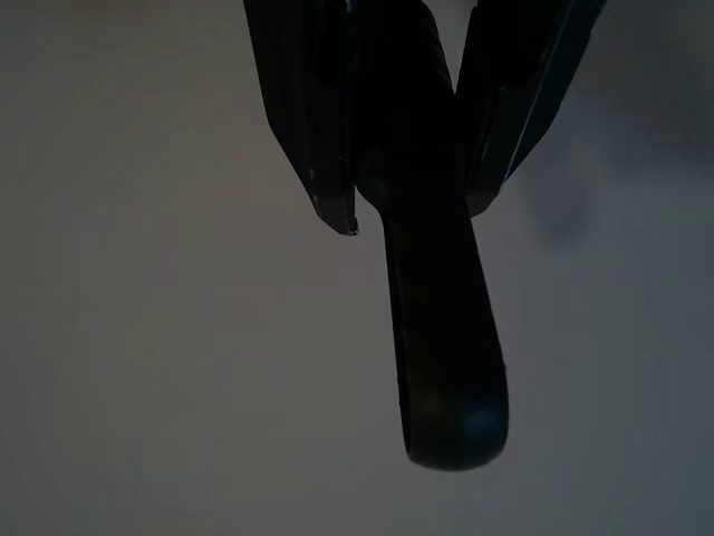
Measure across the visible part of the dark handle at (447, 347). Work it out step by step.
Physical span ≈ 3.5 cm
Endpoints: (431, 214), (462, 467)
Apparent span = √((462 - 431)² + (467 - 214)²) = 255 px
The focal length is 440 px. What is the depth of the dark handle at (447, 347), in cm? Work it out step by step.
Depth = focal length · physical span / apparent span = 440 · 3.5 / 255 = 6.0 cm
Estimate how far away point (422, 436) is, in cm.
5.7
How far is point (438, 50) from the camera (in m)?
0.086
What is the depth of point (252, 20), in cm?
5.9
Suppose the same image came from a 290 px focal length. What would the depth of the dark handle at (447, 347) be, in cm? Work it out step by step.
Depth = focal length · physical span / apparent span = 290 · 3.5 / 255 = 4.0 cm
